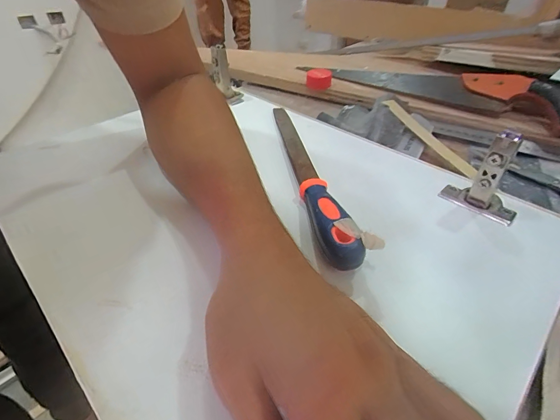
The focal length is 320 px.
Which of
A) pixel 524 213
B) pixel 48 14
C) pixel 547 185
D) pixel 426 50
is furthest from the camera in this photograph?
pixel 48 14

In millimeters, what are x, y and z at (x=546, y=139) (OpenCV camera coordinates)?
(332, -88, 405)

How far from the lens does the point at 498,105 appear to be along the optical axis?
432 millimetres

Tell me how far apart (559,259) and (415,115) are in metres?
0.281

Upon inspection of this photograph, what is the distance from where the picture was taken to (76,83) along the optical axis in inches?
71.64

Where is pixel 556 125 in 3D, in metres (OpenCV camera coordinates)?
(0.334, -0.103, 0.394)

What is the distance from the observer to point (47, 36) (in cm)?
178.4

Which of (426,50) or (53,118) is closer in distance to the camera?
(426,50)

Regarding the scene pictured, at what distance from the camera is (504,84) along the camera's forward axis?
1.424 feet

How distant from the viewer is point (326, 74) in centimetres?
50.5

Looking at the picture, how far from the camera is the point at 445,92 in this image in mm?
482

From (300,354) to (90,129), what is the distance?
388 mm

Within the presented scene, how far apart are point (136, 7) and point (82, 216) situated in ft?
0.580

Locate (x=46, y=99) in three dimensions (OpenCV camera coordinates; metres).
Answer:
(-1.278, -0.605, 1.781)

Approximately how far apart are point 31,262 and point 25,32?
2.135 metres

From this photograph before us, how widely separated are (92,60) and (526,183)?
2.169m

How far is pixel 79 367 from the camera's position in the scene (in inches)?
7.05

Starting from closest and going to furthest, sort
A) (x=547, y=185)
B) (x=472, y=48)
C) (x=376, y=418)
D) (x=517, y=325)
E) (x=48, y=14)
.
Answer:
1. (x=376, y=418)
2. (x=517, y=325)
3. (x=547, y=185)
4. (x=472, y=48)
5. (x=48, y=14)

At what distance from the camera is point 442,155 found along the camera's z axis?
0.377m

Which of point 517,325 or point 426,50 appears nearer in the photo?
point 517,325

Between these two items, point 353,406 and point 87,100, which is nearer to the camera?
point 353,406

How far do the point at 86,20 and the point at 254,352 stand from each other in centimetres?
229.0

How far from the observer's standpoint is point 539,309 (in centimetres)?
20.3
